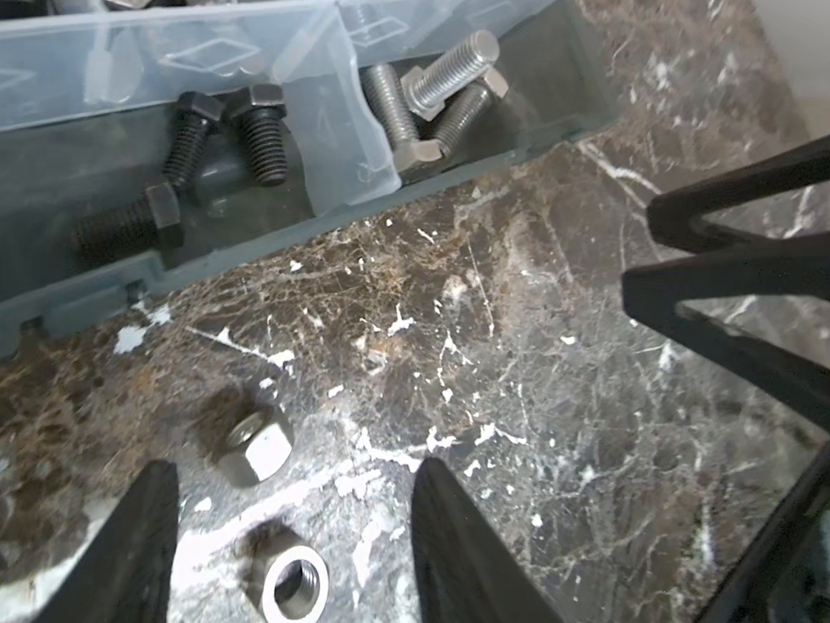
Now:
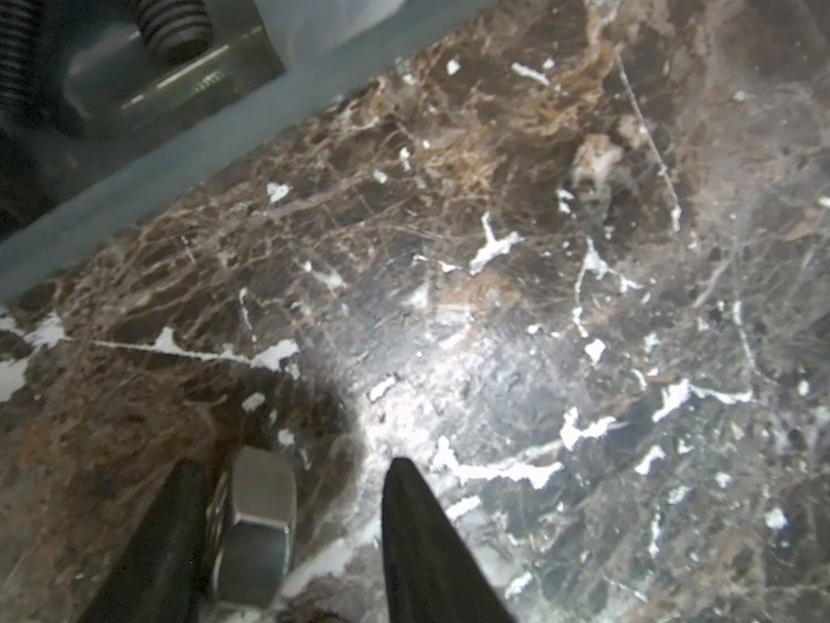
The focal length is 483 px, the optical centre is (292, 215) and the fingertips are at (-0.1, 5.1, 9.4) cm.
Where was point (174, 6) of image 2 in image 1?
[276, 162]
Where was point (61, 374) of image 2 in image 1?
[163, 342]
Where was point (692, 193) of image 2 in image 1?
[500, 318]
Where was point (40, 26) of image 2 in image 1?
[201, 151]
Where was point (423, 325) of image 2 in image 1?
[361, 359]
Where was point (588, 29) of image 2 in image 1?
[454, 220]
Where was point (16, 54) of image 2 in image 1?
[189, 161]
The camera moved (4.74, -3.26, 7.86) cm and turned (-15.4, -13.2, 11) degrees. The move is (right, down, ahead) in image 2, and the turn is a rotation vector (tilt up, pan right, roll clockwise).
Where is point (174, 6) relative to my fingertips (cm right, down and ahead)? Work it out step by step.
Match in image 1: (276, 162)
Lens distortion: small
With the camera's turn undone = (276, 162) rotated by (15.4, 13.2, -11) degrees = (367, 14)
Disparity in x = 367 - 174 = 193 px
Pixels from centre = 367 - 292 = 75 px
Depth = (focal length · move right - pixels from centre · move ahead) / disparity = (483 · 4.74 - 75 · 7.86) / 193 = (2289.42 - 589.5) / 193 = 1699.92 / 193 = 8.8 cm
Right of the camera ≈ -2.2 cm
Down from the camera ≈ -3.6 cm
From the fingertips = (right, down, depth) - fingertips = (-2.2, -3.6, 8.8) - (-0.1, 5.1, 9.4) = (-2.1, -8.7, -0.6) cm
Between the fingers? no
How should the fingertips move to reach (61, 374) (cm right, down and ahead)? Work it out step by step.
Match in image 1: (163, 342)
Lens distortion: small
With the camera's turn undone = (163, 342) rotated by (15.4, 13.2, -11) degrees = (292, 218)
Disparity in x = 292 - 61 = 231 px
Pixels from centre = 292 - 292 = 0 px
Depth = (focal length · move right - pixels from centre · move ahead) / disparity = (483 · 4.74 - 0 · 7.86) / 231 = (2289.42 - 0) / 231 = 2289.42 / 231 = 9.9 cm
Right of the camera ≈ -4.7 cm
Down from the camera ≈ 3.1 cm
From the fingertips = (right, down, depth) - fingertips = (-4.7, 3.1, 9.9) - (-0.1, 5.1, 9.4) = (-4.6, -2.0, 0.5) cm
Between the fingers? maybe
